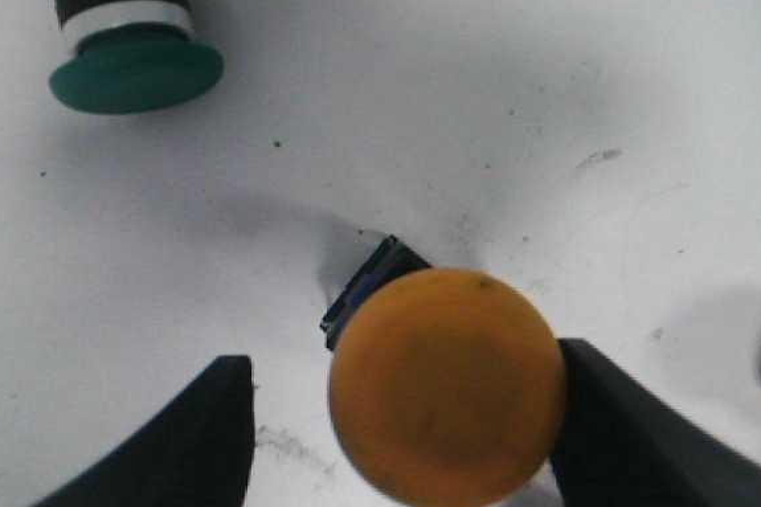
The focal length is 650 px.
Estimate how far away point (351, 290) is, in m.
0.178
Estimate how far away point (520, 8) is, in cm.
18.8
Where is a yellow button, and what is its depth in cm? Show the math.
Pixel: (446, 389)
Edges: (392, 498), (481, 273)
Span in pixels = √((481 - 392)² + (498 - 273)²) = 242 px
Actual span ≈ 3.9 cm
Distance from the camera = focal length · actual span / span in pixels = 650 · 3.9 / 242 = 10.5 cm
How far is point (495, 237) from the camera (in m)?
0.188
